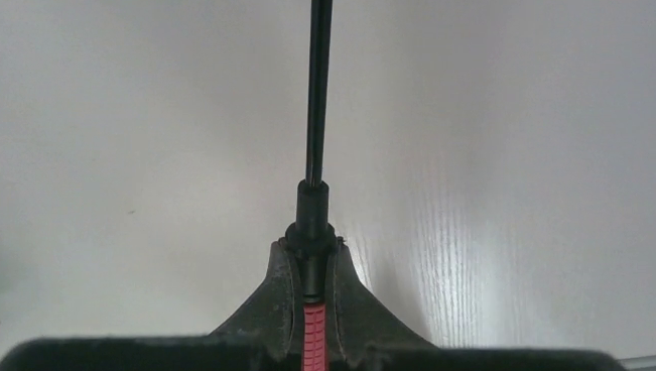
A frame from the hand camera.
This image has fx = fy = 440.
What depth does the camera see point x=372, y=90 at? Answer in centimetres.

Depth: 23.9 centimetres.

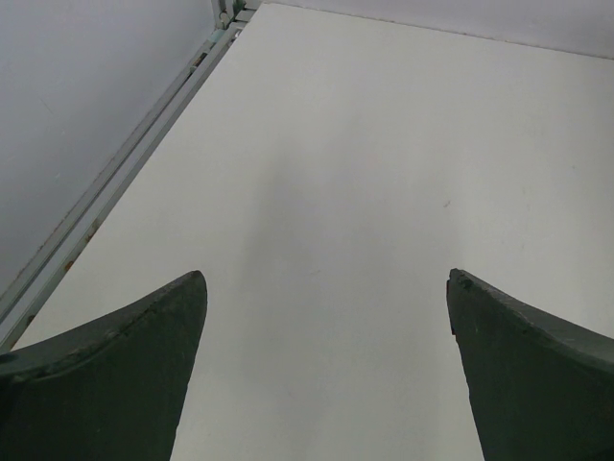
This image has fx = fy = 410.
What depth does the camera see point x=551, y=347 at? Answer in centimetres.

Depth: 8.0 centimetres.

